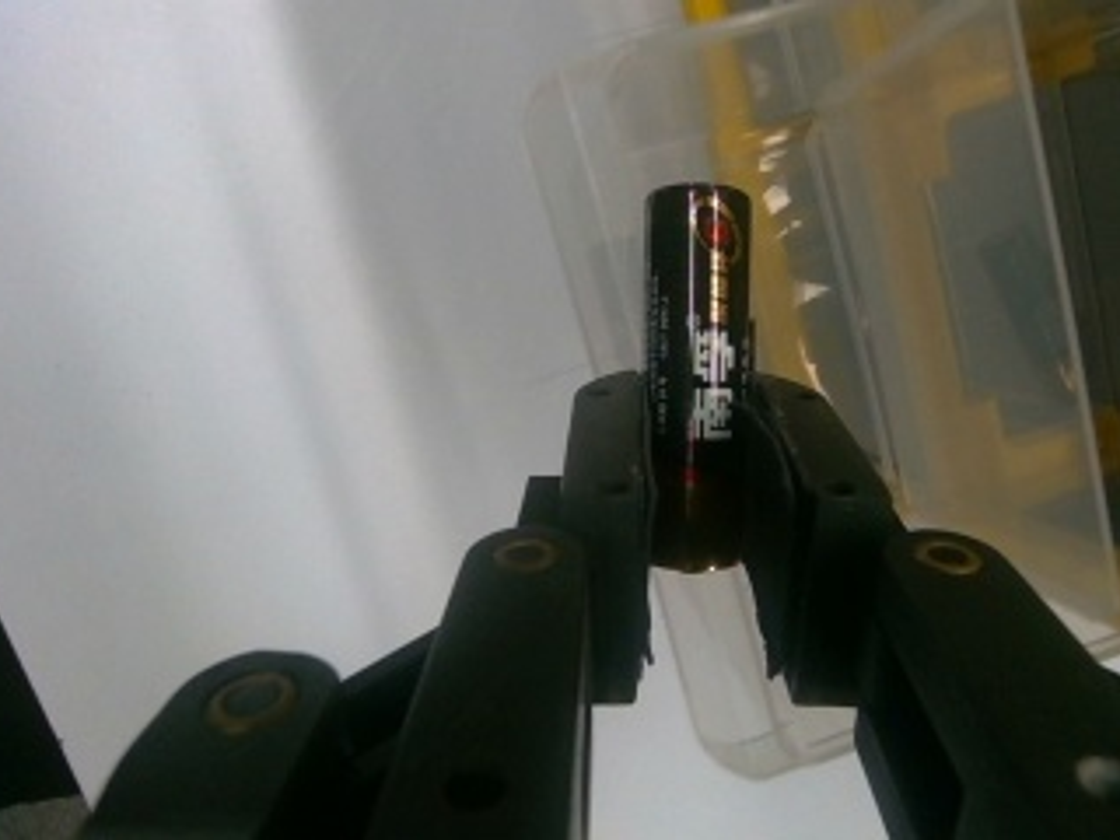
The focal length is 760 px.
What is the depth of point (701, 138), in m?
0.303
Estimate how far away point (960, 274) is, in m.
0.198
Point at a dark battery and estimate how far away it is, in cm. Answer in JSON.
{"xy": [712, 285], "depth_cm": 8.3}
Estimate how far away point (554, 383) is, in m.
0.310
